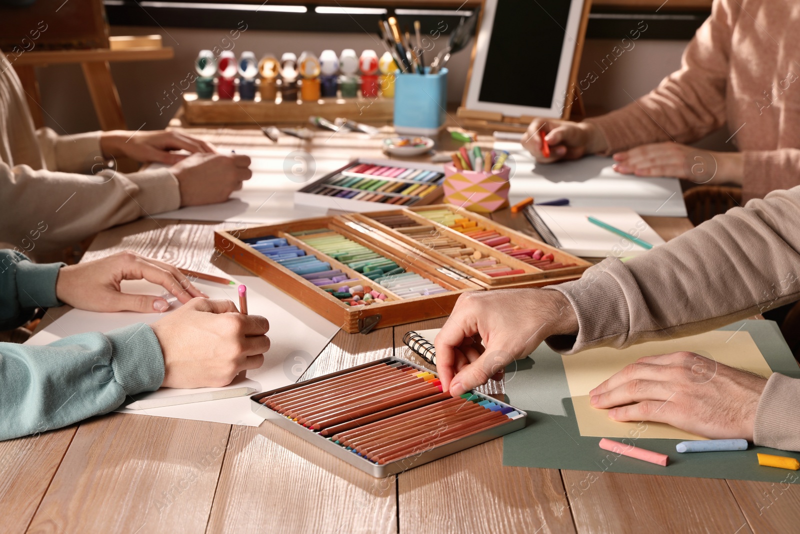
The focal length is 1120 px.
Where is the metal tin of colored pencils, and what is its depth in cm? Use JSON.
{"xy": [392, 451], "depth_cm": 90.9}
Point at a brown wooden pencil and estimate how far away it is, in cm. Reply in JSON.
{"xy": [368, 398], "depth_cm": 98.2}
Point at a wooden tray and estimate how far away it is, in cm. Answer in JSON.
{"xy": [394, 252], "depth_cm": 130.1}
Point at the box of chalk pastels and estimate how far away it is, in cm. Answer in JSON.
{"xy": [394, 261], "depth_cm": 129.3}
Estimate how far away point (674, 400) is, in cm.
96.3
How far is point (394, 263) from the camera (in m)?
1.28
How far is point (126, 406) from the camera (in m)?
0.98
